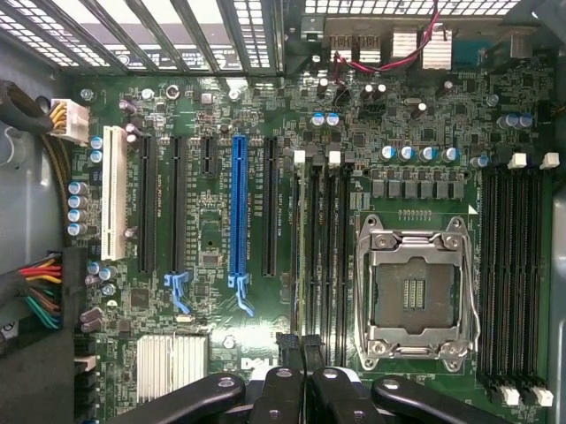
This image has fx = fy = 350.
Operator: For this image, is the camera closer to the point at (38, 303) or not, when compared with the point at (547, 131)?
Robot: yes
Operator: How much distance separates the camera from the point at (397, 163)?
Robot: about 23.1 cm
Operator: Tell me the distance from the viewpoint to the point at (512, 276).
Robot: about 22.7 cm
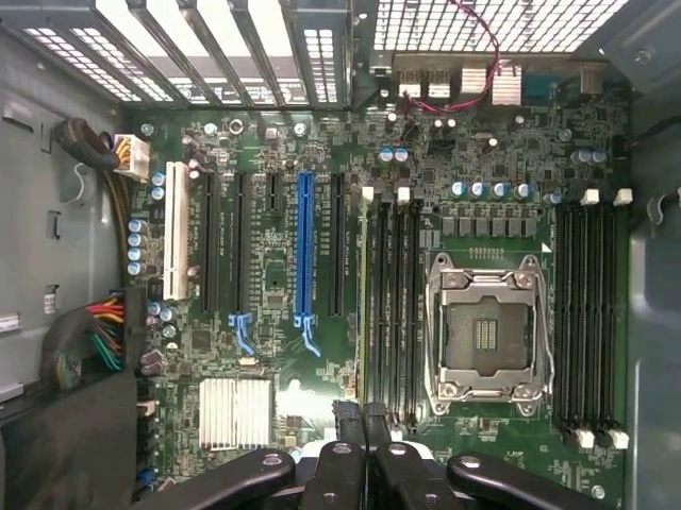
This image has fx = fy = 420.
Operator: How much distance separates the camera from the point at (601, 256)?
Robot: about 26.7 cm
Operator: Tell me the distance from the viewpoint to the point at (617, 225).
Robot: about 26.5 cm
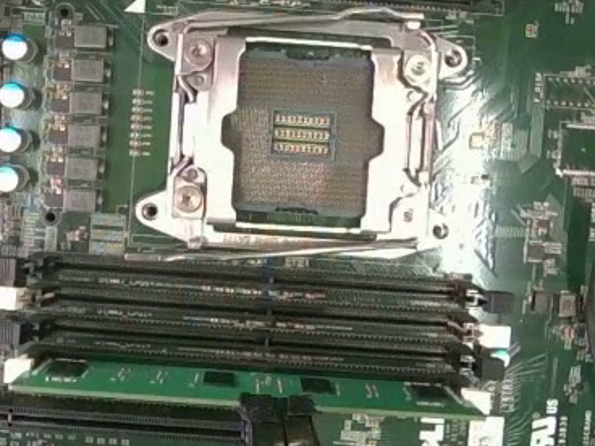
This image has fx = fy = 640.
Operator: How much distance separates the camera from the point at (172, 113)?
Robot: about 20.4 cm
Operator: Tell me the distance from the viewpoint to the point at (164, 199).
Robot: about 20.4 cm
